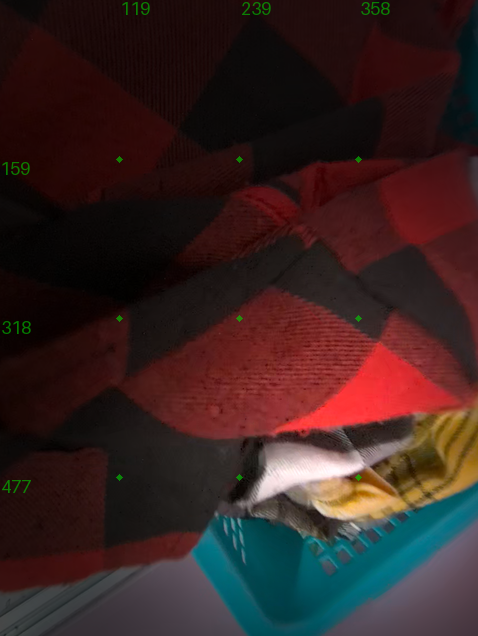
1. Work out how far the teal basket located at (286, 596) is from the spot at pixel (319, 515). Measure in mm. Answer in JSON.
{"estimate_mm": 53}
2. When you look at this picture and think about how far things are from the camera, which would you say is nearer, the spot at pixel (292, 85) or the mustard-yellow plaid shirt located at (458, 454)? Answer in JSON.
{"estimate": "spot at pixel (292, 85)"}
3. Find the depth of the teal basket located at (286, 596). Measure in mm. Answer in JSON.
{"estimate_mm": 199}
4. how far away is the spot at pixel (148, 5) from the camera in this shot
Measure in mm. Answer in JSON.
{"estimate_mm": 98}
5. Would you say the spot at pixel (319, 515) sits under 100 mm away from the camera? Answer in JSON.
{"estimate": false}
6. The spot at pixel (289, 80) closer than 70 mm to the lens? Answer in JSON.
{"estimate": false}
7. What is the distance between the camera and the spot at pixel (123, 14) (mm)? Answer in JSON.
{"estimate_mm": 98}
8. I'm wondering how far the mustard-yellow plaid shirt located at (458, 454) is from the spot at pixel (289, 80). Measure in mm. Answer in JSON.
{"estimate_mm": 192}
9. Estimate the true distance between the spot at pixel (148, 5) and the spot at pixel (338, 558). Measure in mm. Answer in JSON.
{"estimate_mm": 256}
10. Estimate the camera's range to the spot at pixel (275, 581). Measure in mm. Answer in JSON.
{"estimate_mm": 203}
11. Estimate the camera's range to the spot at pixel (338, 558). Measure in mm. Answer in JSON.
{"estimate_mm": 209}
